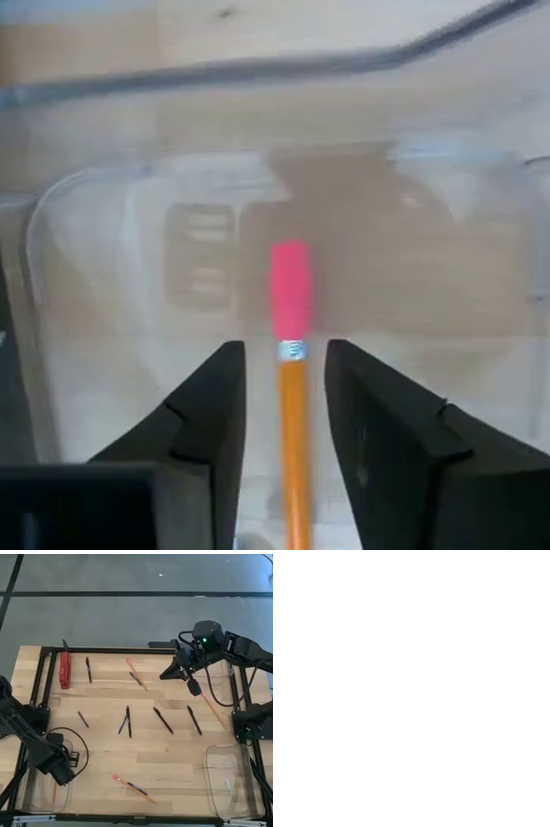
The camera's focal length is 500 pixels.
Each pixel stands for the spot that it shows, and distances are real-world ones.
The estimated distance from pixel x=23, y=202 to pixel x=48, y=24 is 5.0 centimetres.
Pixel x=442, y=426 is at a depth of 6.8 centimetres.
Of pixel x=402, y=379 and pixel x=48, y=24, nearest the camera position is pixel x=402, y=379.
Pixel x=23, y=202 has a depth from the camera of 14.4 centimetres.
The distance between the lens and pixel x=402, y=31 is 12.3 centimetres.
